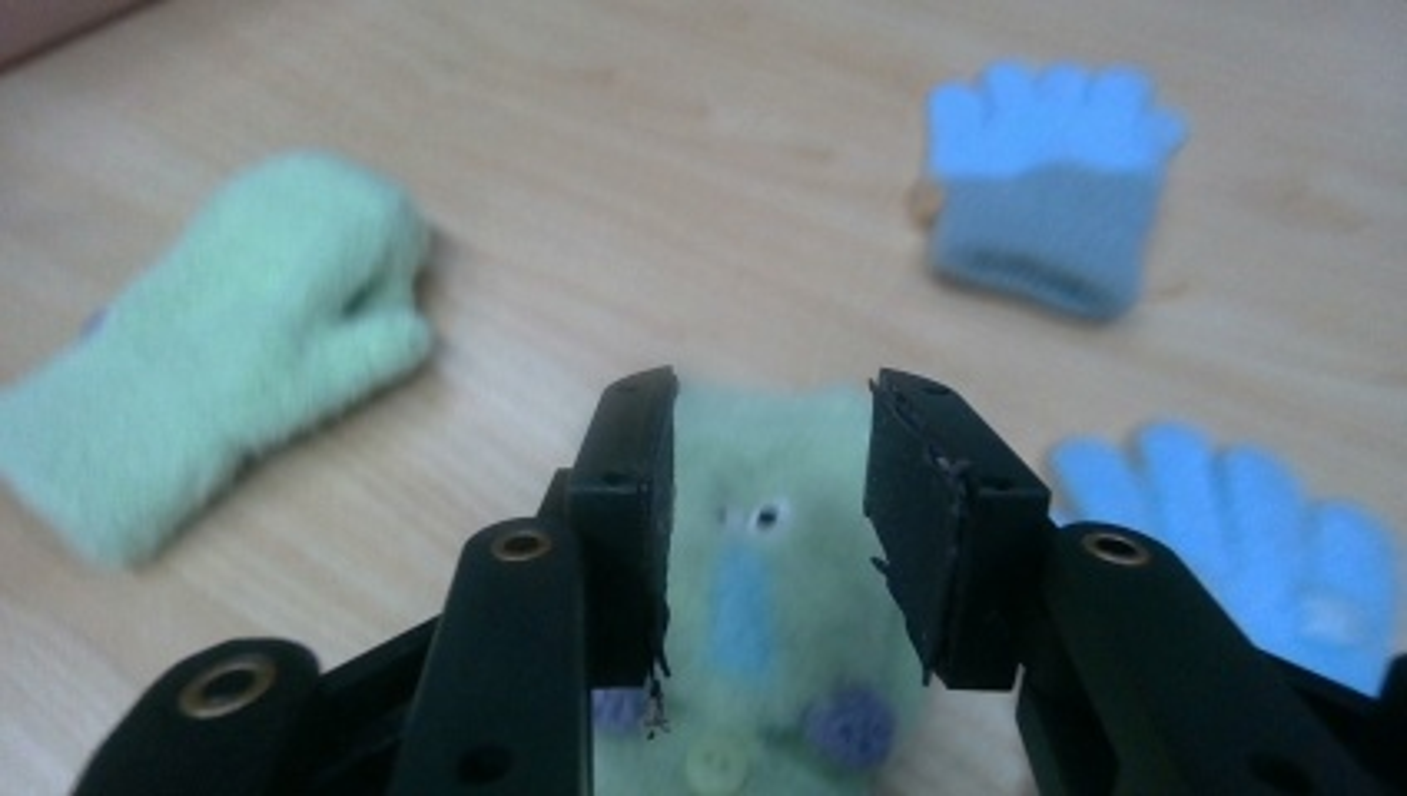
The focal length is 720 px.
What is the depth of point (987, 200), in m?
0.220
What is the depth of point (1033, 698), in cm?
6.7
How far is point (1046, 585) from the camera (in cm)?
6.8
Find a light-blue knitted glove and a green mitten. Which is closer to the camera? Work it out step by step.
Light-blue knitted glove: pixel (1053, 140), depth ≈ 24.0 cm
Green mitten: pixel (267, 323), depth ≈ 17.6 cm
Compare the depths: 17.6 < 24.0
Closer to the camera: green mitten
